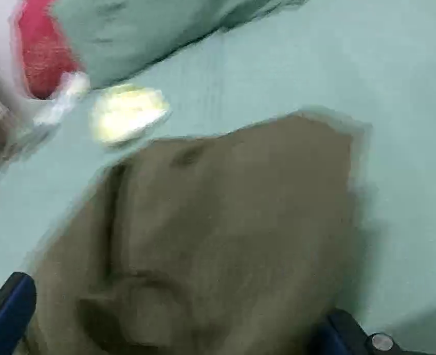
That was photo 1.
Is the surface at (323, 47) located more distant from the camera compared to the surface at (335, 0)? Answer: no
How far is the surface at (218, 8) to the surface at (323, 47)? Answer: 30.3cm
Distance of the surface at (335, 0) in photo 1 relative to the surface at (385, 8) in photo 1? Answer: 10.5cm
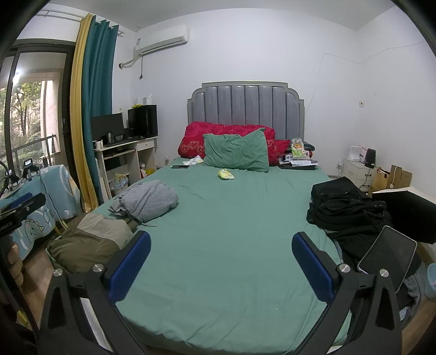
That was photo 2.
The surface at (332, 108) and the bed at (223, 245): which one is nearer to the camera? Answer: the bed at (223, 245)
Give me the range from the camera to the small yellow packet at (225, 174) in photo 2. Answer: 128.0cm
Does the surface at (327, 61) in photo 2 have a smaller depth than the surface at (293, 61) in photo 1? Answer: no
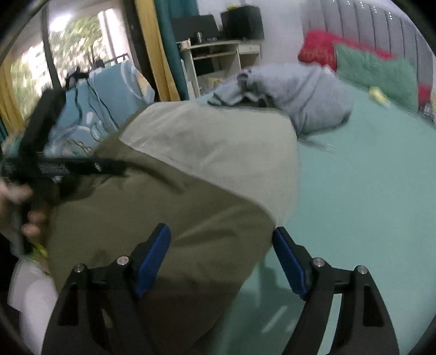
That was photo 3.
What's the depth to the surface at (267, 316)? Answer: 10.2cm
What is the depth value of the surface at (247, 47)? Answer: 128.2cm
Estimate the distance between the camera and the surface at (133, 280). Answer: 6.0cm
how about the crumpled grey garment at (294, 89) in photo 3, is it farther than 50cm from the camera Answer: no
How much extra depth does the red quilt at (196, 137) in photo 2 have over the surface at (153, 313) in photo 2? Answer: 148.0cm
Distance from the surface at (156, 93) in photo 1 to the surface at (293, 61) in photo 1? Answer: 23.1cm
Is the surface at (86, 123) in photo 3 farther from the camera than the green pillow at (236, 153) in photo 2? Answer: no
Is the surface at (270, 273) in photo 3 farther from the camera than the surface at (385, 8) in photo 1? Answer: no
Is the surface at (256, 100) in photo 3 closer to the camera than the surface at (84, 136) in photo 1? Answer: yes
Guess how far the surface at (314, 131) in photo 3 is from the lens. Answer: 25.9cm
